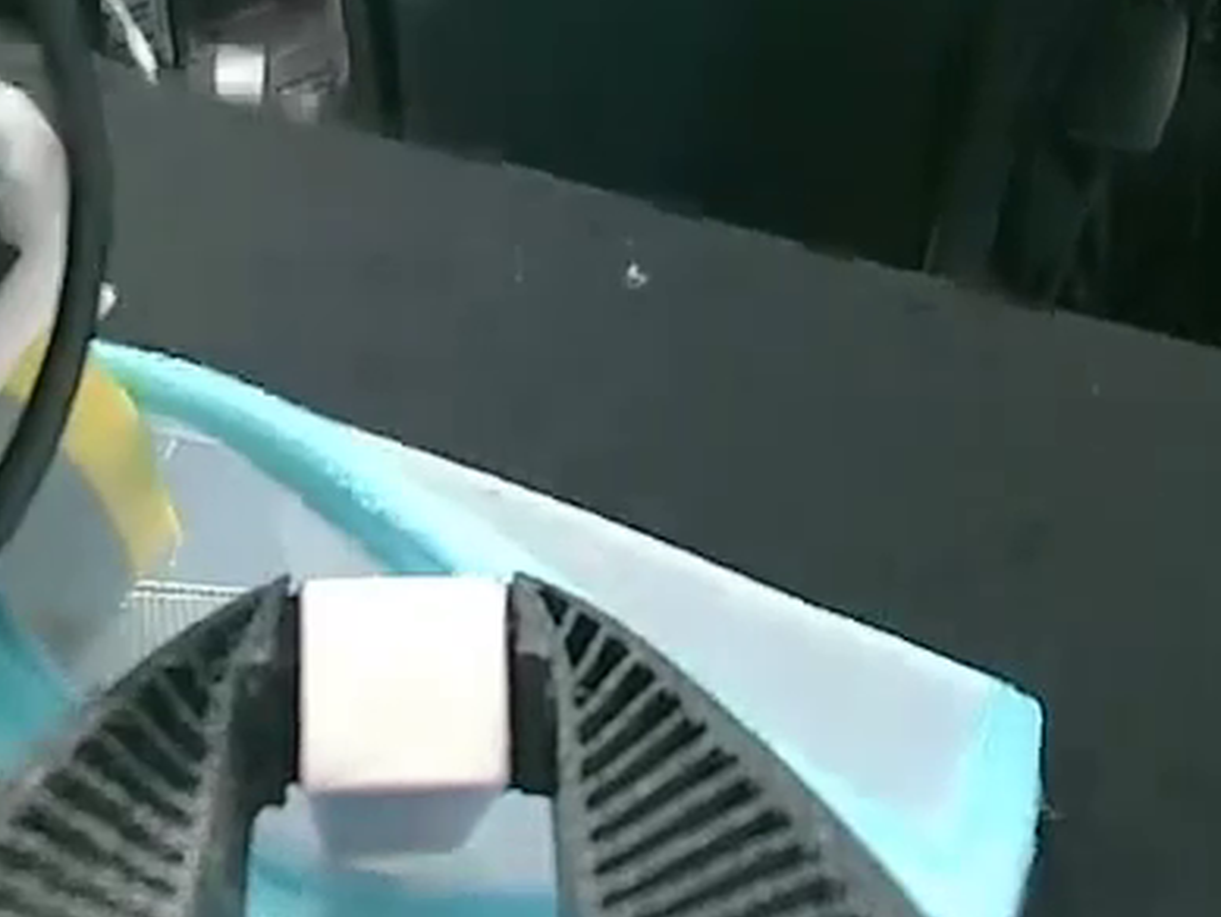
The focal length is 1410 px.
Prompt: I need the width of the small pink-white eraser.
1) 2 centimeters
2) 18 centimeters
3) 4 centimeters
4) 8 centimeters
Response: 1

Prompt: How far away does the small pink-white eraser sit from the point where this was shot?
1) 7 centimeters
2) 4 centimeters
3) 20 centimeters
4) 12 centimeters
Response: 4

